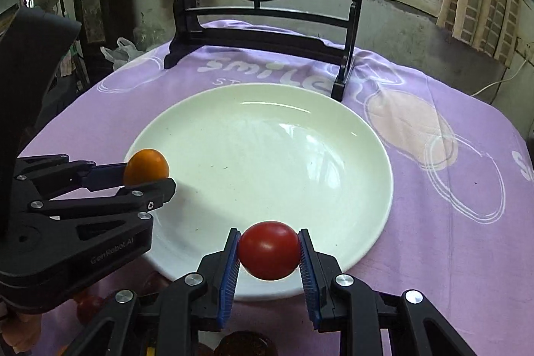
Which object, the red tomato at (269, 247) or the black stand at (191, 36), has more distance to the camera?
the black stand

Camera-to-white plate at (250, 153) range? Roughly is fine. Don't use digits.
twenty-five centimetres

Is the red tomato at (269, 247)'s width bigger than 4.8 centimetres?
nope

